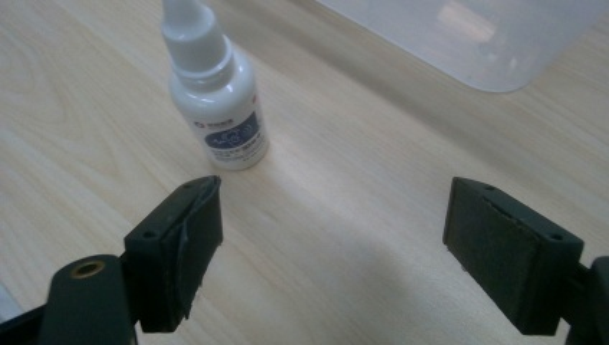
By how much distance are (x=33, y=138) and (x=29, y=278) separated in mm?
70

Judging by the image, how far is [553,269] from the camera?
64 mm

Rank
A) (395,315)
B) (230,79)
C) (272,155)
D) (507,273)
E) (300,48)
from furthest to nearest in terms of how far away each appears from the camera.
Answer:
(300,48) → (272,155) → (395,315) → (230,79) → (507,273)

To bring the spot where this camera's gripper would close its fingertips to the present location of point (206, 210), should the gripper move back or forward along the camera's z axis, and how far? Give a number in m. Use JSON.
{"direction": "back", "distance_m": 0.030}

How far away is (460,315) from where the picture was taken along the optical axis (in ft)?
0.414

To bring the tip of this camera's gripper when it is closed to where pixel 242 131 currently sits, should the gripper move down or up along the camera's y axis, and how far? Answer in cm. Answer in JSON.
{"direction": "up", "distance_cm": 2.4}

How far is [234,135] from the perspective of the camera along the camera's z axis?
0.394 feet

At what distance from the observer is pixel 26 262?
135 mm

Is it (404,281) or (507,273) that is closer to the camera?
(507,273)

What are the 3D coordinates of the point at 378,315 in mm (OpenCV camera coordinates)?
(31, 58, 126)

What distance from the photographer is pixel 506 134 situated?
0.157 m

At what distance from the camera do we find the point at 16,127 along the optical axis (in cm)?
15.9

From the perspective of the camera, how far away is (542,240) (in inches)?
2.49

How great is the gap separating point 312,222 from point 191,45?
8.6cm

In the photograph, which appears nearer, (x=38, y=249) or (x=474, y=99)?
(x=38, y=249)

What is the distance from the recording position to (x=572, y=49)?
0.176 m

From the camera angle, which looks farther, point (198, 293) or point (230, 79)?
point (198, 293)

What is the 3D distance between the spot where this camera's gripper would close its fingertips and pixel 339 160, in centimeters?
4.3

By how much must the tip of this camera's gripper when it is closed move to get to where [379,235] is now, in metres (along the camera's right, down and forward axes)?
(0.025, 0.019, 0.026)

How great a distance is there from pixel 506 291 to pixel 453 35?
158 mm

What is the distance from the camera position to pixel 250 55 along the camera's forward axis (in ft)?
0.576

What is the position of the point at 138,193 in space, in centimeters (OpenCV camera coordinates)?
(-7.7, 0.9, 14.6)

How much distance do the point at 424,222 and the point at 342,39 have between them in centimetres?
11.1

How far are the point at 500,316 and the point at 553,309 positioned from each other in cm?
7.2

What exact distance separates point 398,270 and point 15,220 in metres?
0.174

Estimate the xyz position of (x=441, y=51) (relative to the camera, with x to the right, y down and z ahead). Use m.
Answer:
(0.079, -0.070, 0.176)

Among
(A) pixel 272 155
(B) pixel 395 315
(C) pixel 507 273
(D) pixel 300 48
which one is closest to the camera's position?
(C) pixel 507 273
